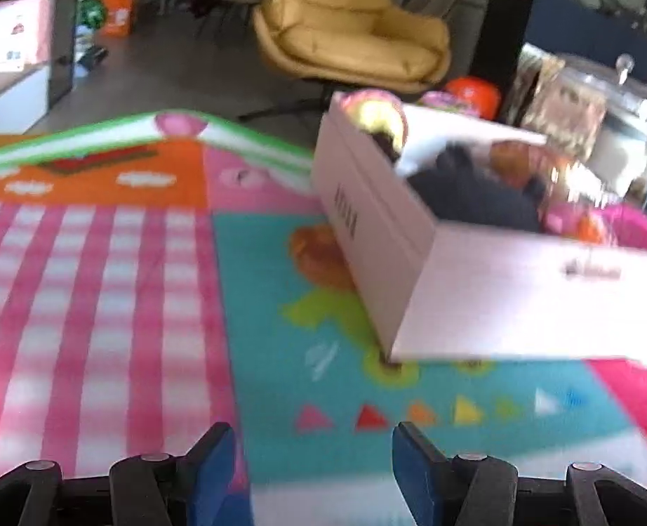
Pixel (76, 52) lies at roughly 227.4 centimetres from the camera.
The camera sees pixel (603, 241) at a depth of 24.6 centimetres.
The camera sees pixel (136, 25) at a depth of 383.2 centimetres.
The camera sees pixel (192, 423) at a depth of 17.8 centimetres.
